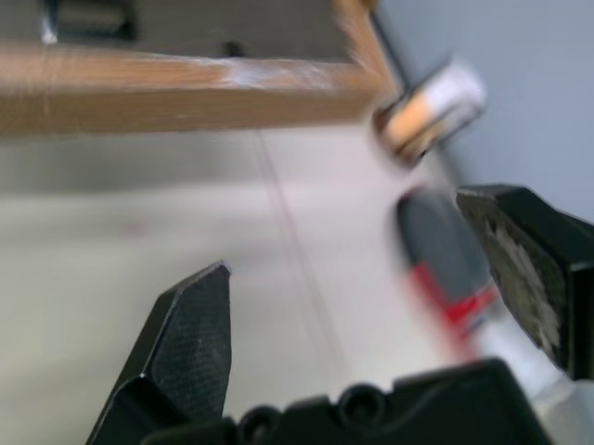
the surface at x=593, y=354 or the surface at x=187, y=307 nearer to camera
The surface at x=593, y=354 is nearer.
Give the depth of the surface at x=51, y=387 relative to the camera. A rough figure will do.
18 centimetres, roughly.
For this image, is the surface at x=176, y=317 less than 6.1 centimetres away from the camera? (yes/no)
no
